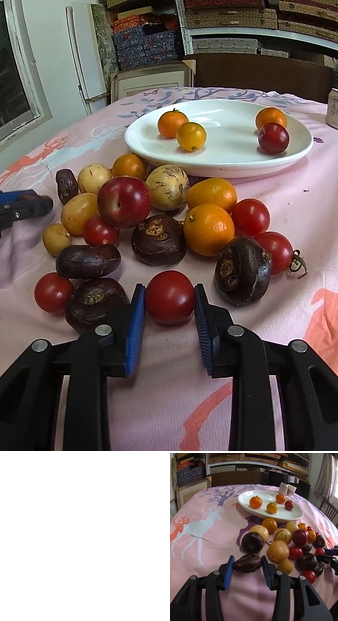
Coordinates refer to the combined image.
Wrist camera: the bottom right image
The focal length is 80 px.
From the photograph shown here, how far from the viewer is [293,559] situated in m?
0.147

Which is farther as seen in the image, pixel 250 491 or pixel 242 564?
pixel 250 491

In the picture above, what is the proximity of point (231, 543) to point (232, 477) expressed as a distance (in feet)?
3.934

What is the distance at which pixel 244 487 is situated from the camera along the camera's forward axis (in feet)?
1.643

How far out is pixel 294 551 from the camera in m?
0.144

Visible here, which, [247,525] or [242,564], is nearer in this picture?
[242,564]

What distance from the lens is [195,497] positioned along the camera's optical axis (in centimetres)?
34.6

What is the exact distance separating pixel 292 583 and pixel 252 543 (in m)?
0.092

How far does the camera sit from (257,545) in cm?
13.7

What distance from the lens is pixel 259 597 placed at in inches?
3.72

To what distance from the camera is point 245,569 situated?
0.103 metres

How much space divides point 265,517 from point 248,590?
0.169 m

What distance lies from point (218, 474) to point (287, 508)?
3.817 feet

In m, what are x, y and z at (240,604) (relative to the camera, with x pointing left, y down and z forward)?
(0.018, 0.098, 0.084)

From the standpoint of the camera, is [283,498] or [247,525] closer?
[247,525]

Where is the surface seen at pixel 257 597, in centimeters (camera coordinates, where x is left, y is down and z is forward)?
(-0.6, 9.1, 9.5)

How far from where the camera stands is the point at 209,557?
0.129 m
